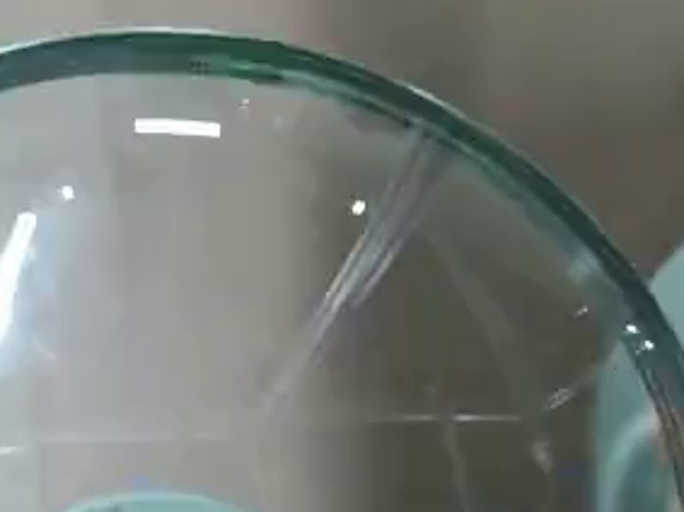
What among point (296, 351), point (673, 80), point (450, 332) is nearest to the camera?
point (450, 332)

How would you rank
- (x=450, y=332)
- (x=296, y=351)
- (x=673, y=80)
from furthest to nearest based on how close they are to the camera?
(x=673, y=80)
(x=296, y=351)
(x=450, y=332)

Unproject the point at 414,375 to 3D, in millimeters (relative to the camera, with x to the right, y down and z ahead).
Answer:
(30, 51, 398)

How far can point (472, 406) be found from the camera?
390 mm

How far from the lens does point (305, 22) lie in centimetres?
43.4

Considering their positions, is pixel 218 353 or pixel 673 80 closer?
pixel 218 353

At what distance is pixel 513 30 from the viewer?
1.460 ft

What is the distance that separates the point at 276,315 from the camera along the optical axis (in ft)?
1.30

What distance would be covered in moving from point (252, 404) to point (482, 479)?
10.5 centimetres

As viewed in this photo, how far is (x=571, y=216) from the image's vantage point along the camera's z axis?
0.675ft

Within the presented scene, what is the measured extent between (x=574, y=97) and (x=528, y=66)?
0.03 meters

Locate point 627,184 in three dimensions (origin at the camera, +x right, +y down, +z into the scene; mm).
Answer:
(128, -31, 457)

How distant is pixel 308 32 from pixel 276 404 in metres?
0.17

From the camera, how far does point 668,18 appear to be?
45.2cm

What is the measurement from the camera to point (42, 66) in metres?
0.19

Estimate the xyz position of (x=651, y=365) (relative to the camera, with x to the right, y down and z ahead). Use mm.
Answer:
(64, 24, 205)

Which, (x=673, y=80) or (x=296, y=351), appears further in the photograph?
(x=673, y=80)

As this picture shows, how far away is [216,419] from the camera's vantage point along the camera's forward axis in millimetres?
414

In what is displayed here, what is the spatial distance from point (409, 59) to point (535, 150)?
0.233 ft

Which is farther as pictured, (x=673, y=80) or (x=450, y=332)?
(x=673, y=80)

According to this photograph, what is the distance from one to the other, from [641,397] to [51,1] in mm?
321

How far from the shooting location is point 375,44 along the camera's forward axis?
439 mm

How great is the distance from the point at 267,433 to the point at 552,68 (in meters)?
0.21
